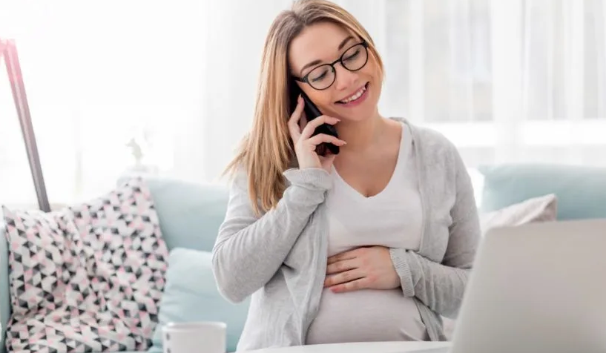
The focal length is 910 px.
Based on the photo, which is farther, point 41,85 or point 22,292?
point 41,85

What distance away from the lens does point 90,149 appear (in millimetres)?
3587

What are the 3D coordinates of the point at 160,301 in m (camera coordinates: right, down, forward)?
(-0.41, 0.36, 2.62)

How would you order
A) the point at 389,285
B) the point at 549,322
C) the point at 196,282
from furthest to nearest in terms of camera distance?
1. the point at 196,282
2. the point at 389,285
3. the point at 549,322

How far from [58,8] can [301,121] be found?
82.6 inches

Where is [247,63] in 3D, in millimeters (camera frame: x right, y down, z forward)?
(-212, -432, 3481)

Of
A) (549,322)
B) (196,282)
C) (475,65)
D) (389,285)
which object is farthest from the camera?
(475,65)

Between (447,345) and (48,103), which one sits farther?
(48,103)

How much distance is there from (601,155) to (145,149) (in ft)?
5.42

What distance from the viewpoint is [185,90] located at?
3.54 m

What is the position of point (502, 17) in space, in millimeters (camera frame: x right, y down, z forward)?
(723, -577, 3289)

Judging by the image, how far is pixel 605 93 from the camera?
324 centimetres

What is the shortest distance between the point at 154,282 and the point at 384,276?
1.19 meters

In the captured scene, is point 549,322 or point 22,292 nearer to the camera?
point 549,322

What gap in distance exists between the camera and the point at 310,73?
1719 millimetres

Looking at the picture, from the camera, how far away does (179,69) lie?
3.55 m

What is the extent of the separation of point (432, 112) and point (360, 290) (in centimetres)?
183

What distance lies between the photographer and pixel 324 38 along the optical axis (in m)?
1.73

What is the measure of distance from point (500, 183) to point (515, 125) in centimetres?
80

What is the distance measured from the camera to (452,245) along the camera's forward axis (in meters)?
1.79

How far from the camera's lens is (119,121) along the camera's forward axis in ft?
11.8

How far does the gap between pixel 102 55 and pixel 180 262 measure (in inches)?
50.3

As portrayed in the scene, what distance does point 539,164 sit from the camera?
8.37 feet
